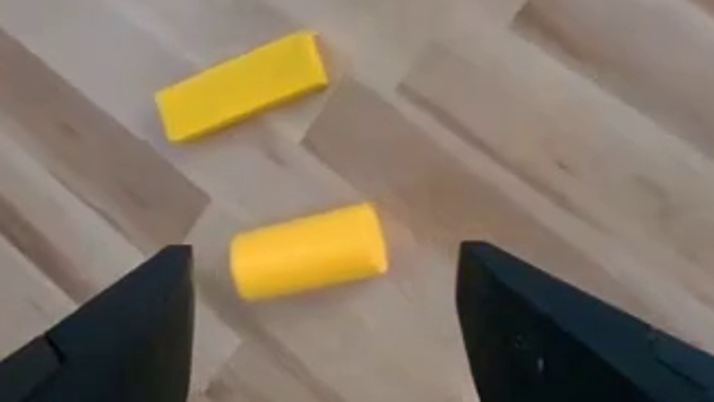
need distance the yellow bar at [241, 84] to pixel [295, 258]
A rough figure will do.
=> Around 79 millimetres.
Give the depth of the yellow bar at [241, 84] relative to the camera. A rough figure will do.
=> Around 304 millimetres.
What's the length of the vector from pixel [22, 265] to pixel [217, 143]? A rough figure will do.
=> Around 126 millimetres.
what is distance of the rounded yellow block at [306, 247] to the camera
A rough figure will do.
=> Around 293 millimetres.
